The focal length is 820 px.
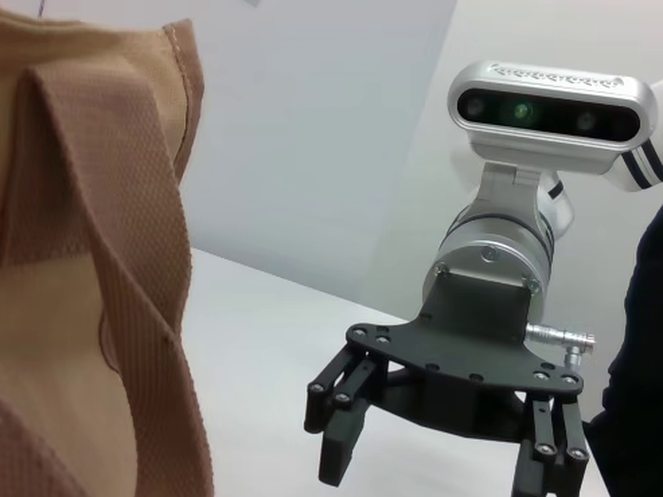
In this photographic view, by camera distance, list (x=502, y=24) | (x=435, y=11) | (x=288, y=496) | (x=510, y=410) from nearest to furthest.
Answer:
(x=510, y=410) → (x=288, y=496) → (x=435, y=11) → (x=502, y=24)

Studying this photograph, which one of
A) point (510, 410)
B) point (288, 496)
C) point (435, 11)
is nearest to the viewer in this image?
point (510, 410)

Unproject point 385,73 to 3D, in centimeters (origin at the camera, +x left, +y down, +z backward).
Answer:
(-6.0, -19.6, -92.4)

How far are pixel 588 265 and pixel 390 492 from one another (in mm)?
1227

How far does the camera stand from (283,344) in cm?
74.9

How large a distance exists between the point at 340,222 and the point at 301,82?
6.62 inches

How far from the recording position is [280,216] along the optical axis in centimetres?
96.7

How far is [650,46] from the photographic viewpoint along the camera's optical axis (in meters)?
1.557

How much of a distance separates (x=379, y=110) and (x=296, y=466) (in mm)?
507

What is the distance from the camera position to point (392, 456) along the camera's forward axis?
23.46 inches

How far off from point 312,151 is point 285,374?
0.343 meters

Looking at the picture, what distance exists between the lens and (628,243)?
1652 millimetres

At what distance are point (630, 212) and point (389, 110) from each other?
87.2 centimetres

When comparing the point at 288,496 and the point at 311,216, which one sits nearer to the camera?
the point at 288,496

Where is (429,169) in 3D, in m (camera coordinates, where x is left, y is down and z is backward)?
(-0.183, -0.148, -1.551)

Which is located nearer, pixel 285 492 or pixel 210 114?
pixel 285 492

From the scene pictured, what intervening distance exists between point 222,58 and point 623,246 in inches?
40.66

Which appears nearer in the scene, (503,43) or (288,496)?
(288,496)

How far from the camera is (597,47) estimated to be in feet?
5.112

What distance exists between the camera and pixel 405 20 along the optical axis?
909 millimetres

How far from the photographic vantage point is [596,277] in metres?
1.675

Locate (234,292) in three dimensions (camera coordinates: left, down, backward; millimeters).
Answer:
(102, 46, -858)

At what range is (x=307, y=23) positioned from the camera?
909mm
